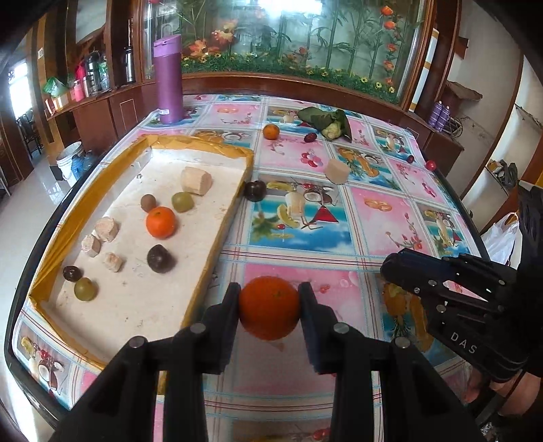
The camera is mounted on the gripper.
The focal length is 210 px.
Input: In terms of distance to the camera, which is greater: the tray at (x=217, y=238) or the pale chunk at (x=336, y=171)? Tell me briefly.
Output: It would be the pale chunk.
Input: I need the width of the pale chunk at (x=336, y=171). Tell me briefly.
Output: My estimate is 0.039 m.
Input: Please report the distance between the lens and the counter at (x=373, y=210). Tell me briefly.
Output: It's 0.279 m away.
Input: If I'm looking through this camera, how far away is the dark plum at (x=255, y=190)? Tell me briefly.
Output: Approximately 0.252 m.
